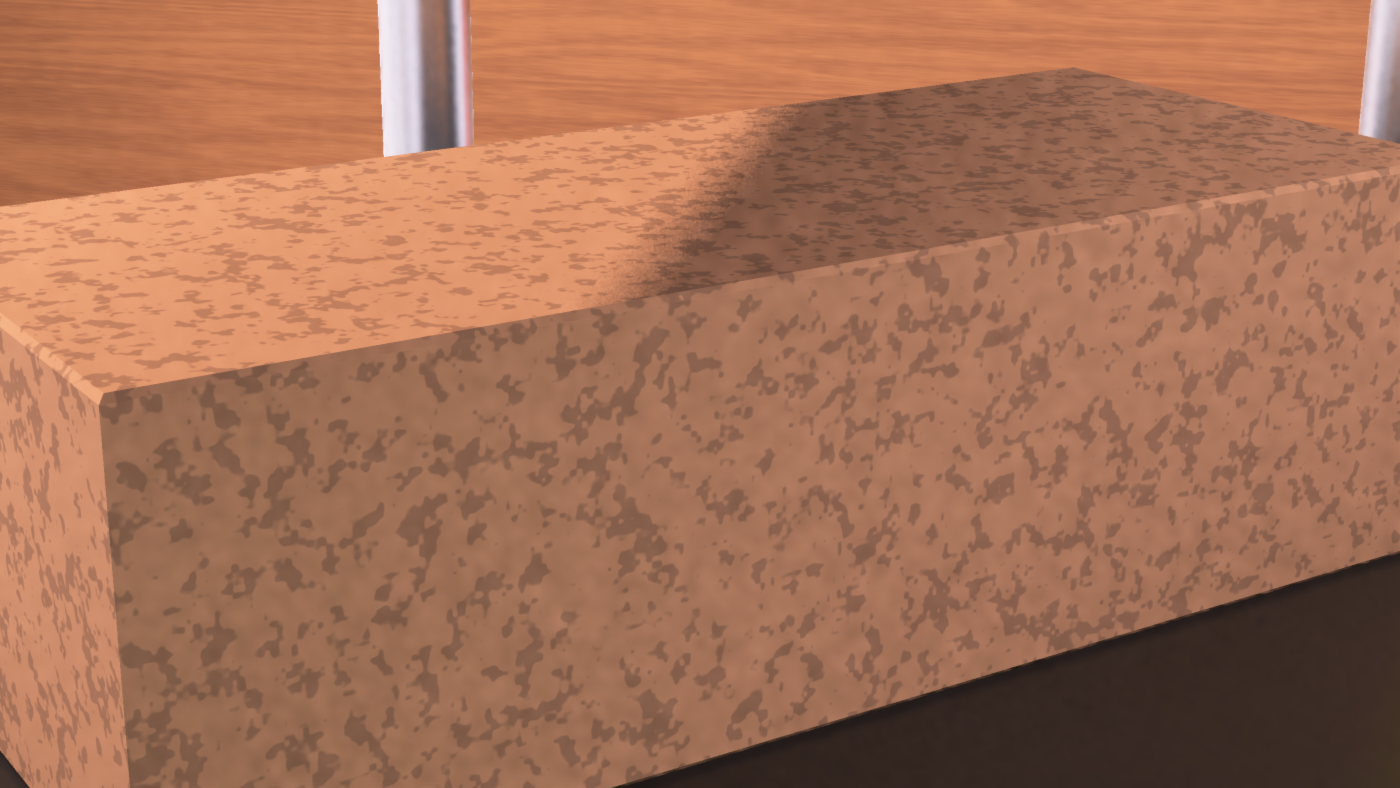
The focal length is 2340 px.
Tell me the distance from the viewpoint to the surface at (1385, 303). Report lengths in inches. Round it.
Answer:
12 inches
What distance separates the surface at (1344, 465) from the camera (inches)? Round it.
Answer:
12 inches
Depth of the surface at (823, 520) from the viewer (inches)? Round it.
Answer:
10 inches
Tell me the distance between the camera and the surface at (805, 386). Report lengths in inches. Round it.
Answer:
10 inches
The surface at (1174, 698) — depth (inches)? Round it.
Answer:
11 inches
